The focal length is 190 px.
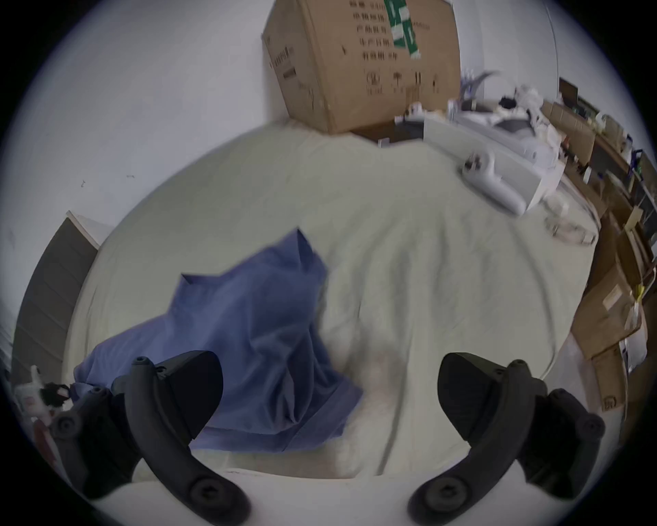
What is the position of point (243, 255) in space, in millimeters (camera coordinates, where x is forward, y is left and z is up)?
(239, 111, 10)

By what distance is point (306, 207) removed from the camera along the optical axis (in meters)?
0.27

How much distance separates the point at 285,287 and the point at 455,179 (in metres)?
0.32

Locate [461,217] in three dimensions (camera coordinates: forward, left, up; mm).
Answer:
(216, -178, 61)

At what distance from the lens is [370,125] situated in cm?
46.7

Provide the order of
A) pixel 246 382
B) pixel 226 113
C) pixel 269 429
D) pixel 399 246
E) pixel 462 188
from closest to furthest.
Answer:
pixel 269 429 < pixel 246 382 < pixel 399 246 < pixel 462 188 < pixel 226 113

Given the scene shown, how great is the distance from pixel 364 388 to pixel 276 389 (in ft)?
0.25

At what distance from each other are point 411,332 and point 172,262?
0.36 m

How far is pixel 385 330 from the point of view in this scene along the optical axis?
15.8cm

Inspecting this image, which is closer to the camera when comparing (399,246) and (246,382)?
(246,382)

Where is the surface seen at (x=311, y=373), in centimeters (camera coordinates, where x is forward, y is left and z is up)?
(15.3, 1.5, -9.6)

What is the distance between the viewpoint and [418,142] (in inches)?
14.28

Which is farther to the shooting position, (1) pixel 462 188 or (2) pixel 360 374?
(1) pixel 462 188

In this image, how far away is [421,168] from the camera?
0.29 metres

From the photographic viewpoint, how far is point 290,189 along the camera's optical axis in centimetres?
31.1

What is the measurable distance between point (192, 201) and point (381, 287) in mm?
466

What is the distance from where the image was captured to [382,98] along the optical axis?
40.7 cm

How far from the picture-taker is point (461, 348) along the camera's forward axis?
0.13 meters

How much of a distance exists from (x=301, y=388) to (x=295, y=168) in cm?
36.9

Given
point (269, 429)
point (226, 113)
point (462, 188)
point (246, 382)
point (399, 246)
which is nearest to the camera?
point (269, 429)

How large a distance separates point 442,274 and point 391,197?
0.446 feet

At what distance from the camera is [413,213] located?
23.4 centimetres

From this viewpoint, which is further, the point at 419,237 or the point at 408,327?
the point at 419,237
